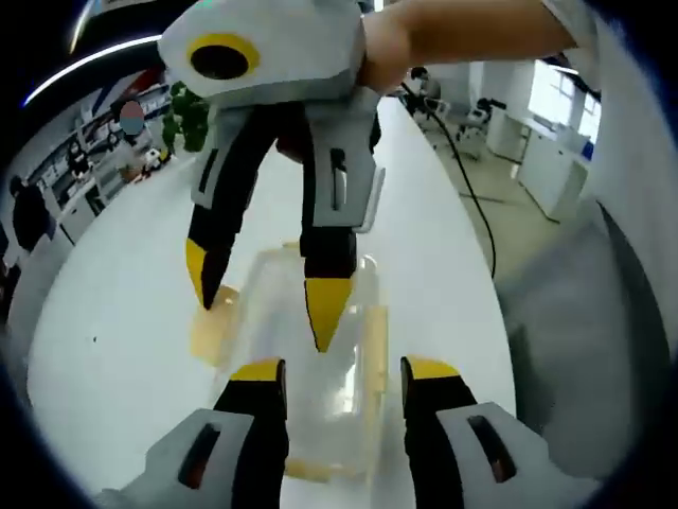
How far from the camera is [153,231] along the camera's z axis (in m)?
0.34

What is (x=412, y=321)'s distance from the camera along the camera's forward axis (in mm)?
221

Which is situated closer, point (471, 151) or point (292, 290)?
point (292, 290)

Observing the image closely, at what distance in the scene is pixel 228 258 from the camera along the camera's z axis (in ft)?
0.44

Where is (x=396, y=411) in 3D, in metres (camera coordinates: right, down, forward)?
(0.046, 0.138, 0.159)

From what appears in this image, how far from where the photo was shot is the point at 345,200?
92 mm

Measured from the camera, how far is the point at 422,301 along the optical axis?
23.7 centimetres

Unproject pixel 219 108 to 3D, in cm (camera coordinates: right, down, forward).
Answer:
(-6.9, -8.1, 9.0)

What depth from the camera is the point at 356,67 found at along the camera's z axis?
0.07 m

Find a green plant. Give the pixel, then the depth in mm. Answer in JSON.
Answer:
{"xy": [185, 117], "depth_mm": 355}

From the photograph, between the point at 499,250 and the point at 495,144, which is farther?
the point at 495,144

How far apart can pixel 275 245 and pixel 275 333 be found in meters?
0.13

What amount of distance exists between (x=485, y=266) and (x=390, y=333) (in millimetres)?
170

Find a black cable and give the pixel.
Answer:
(466, 180)

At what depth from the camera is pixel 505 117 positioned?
6.918 feet

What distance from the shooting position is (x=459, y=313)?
0.22 m

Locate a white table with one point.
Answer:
[127, 318]

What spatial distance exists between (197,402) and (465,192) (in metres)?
2.22

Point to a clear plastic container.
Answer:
(278, 318)

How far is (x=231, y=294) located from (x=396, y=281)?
0.590 feet
